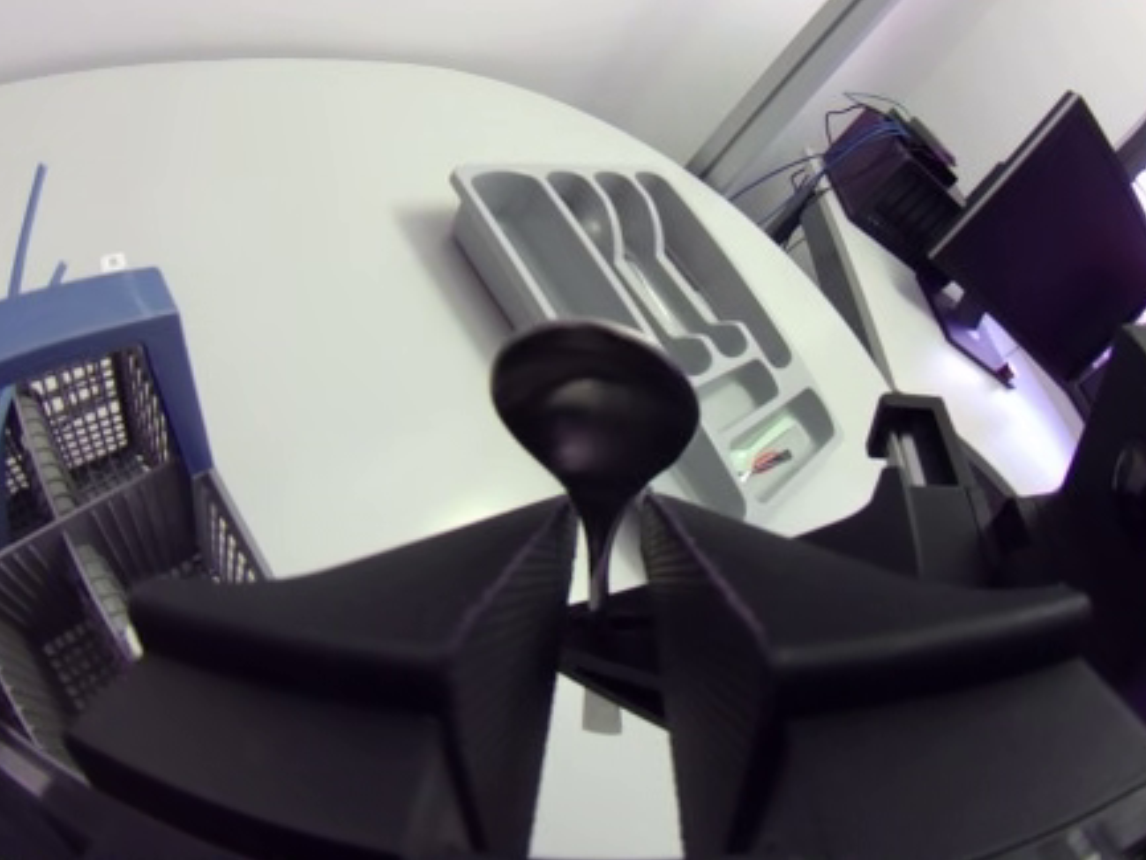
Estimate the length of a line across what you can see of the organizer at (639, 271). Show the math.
Actual size ≈ 38.6 cm
Edges: (508, 168), (807, 471)
Size in the image = √((807 - 508)² + (471 - 168)²) = 426 px
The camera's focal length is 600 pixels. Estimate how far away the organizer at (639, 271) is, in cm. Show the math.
Depth = focal length × actual size / size in the image = 600 × 38.6 / 426 = 54.4 cm
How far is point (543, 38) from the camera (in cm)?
74.9
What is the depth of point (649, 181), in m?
0.64
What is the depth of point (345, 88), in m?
0.53
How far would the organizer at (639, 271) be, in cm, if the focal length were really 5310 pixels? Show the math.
Depth = focal length × actual size / size in the image = 5310 × 38.6 / 426 = 481.1 cm
